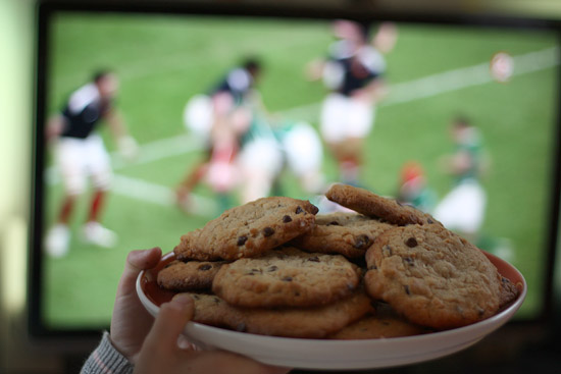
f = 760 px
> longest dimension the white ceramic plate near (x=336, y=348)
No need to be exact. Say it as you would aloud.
Twenty centimetres
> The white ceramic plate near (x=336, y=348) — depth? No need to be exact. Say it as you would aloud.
Forty-one centimetres
